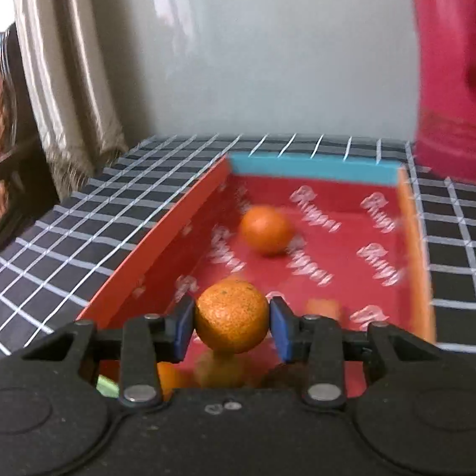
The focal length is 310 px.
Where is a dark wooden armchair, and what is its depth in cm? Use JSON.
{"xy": [9, 185], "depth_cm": 61.0}
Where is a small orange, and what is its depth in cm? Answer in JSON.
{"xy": [265, 229], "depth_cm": 23.3}
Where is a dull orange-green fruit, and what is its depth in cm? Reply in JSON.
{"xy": [232, 312], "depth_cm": 12.7}
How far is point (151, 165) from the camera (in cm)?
47.2
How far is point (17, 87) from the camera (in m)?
0.55
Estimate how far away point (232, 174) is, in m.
0.30
